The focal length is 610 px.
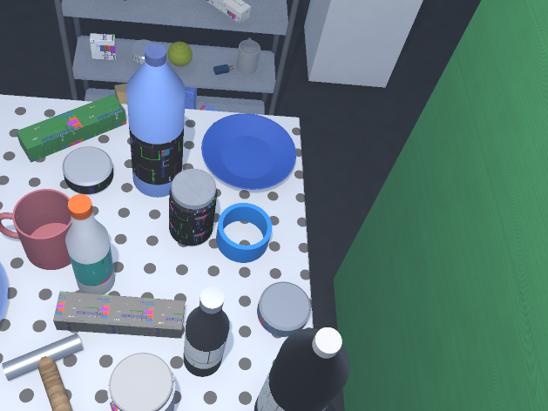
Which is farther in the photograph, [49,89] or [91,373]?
[49,89]

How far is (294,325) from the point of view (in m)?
0.969

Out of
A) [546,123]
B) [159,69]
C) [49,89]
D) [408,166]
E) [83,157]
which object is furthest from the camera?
[49,89]

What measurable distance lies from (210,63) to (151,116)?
44.70 inches

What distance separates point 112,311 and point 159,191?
0.243 meters

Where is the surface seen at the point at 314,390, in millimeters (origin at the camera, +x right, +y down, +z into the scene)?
(46, 212, 703)

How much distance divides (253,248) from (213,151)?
0.236 m

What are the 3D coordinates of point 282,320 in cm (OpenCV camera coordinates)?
(1.4, 18.1, 97.1)

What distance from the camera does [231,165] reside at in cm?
115.5

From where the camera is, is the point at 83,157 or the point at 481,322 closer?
the point at 481,322

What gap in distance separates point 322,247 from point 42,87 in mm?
1138

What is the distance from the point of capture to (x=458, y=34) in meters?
2.666

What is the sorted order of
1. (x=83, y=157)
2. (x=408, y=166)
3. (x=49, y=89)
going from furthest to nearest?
1. (x=49, y=89)
2. (x=408, y=166)
3. (x=83, y=157)

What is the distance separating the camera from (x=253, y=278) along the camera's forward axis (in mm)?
1041

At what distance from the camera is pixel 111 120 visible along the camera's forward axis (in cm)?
114.2

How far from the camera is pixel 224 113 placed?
1.226 m

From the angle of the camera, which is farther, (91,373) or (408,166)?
(408,166)

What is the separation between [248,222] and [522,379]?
1.667 ft

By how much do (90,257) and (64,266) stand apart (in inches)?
6.11

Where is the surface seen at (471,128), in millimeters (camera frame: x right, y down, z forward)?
(334, -130, 1036)

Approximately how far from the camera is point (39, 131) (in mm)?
1088

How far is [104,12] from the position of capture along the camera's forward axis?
170.2cm

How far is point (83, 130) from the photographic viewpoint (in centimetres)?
111.4
